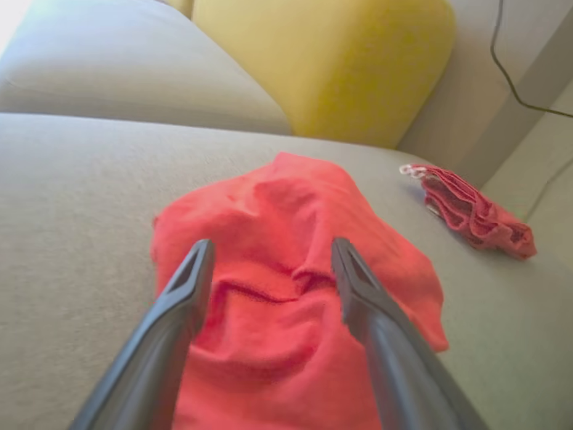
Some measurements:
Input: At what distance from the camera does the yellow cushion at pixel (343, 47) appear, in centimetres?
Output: about 62.8 centimetres
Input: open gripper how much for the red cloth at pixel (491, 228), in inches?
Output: about 2.1 inches
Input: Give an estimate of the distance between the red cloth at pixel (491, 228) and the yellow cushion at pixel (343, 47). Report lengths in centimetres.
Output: about 47.5 centimetres
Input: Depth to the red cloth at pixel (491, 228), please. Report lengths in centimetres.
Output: about 36.5 centimetres
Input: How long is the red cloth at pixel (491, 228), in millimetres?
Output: about 194 millimetres
